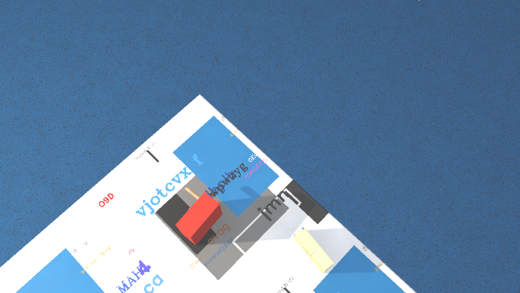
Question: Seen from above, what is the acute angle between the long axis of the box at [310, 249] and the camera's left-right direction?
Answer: 52°.

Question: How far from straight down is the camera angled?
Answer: 22°.

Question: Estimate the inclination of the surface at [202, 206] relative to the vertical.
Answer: 90°.

